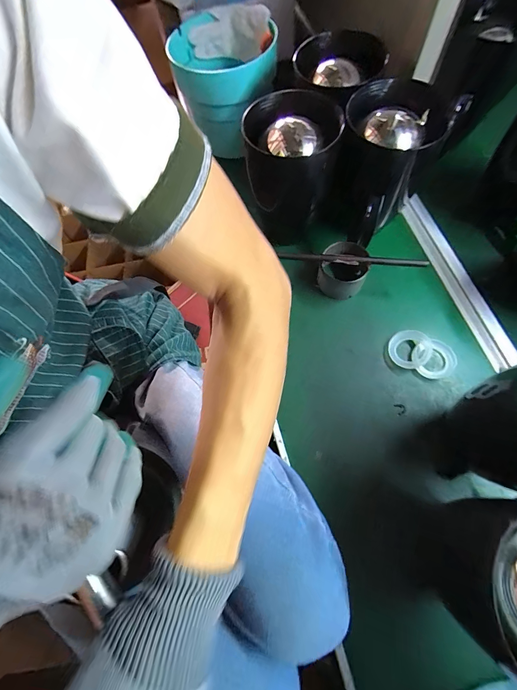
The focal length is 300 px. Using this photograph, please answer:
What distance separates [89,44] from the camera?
137mm

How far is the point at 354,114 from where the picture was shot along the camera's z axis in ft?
1.36

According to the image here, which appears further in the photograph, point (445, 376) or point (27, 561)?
point (445, 376)

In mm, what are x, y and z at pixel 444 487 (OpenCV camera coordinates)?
(240, 184, 388)

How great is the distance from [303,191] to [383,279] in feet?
0.64

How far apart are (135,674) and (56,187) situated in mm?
254

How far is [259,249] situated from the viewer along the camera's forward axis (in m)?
0.23

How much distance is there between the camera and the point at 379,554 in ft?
1.25

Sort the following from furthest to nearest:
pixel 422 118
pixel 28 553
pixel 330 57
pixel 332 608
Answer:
pixel 330 57
pixel 422 118
pixel 332 608
pixel 28 553

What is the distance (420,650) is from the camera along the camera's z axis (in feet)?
1.11

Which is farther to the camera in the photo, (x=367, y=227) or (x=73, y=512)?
(x=367, y=227)

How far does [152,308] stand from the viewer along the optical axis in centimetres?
45.3

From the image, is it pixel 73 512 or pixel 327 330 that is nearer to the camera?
pixel 73 512

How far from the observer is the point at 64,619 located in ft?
0.93

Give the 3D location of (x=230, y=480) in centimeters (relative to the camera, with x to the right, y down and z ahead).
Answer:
(-1.9, 9.2, 20.5)

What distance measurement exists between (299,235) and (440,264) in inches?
9.95

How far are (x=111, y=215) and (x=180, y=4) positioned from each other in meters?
0.81

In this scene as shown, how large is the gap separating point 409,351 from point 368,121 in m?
0.32

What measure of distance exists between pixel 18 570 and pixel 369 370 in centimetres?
43.1

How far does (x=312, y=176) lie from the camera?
46.5 cm

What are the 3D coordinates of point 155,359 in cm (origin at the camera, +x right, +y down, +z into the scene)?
(-13.5, 2.0, 39.5)

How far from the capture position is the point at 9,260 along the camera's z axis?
0.520 feet

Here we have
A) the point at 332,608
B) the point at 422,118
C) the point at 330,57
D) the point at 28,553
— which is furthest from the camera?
the point at 330,57
